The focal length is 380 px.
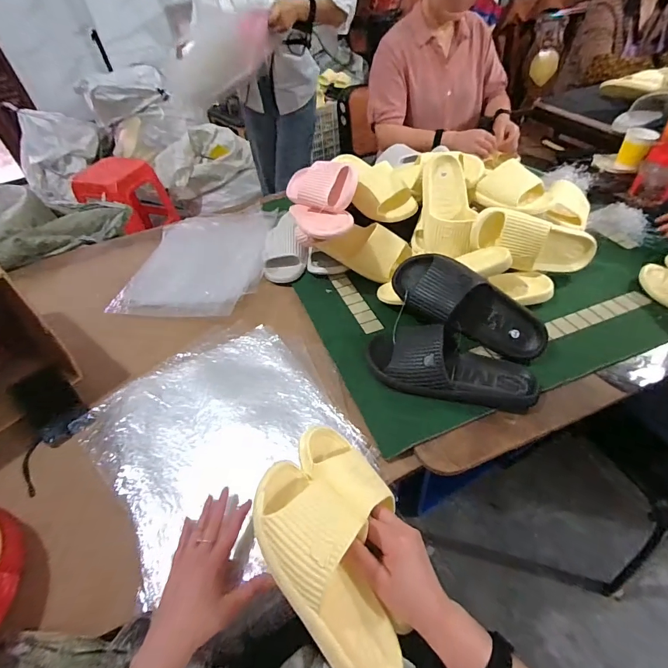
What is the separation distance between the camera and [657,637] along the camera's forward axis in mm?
975

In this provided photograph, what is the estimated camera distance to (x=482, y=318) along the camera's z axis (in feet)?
2.256

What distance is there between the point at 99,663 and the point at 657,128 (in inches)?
63.31

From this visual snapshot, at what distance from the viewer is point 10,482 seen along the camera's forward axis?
64.1 cm

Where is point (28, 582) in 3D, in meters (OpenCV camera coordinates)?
(-0.389, 0.316, 0.479)

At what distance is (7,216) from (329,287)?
0.978 metres

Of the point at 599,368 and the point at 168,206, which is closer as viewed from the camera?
the point at 599,368

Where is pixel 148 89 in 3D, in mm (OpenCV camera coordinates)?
(-1147, -1508, 2324)

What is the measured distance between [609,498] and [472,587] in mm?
465

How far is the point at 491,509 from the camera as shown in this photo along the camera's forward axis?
44.26 inches

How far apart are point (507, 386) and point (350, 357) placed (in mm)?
270

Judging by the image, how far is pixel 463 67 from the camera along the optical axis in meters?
1.296

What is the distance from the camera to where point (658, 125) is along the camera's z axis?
1.040m

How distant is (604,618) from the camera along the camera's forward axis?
1013 mm

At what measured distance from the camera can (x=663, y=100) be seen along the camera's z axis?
45.97 inches

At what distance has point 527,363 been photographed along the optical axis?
0.663 m

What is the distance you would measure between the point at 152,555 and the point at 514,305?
67.0 centimetres

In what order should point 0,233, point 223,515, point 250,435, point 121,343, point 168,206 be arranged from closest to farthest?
point 223,515
point 250,435
point 121,343
point 0,233
point 168,206

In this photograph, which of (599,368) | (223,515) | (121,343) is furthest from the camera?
(121,343)

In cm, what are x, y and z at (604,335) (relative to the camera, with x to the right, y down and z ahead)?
(51.7, 0.3, 72.1)

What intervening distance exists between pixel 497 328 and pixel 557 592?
888 millimetres

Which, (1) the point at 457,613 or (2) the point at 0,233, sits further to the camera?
(2) the point at 0,233

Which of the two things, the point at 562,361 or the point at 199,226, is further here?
the point at 199,226
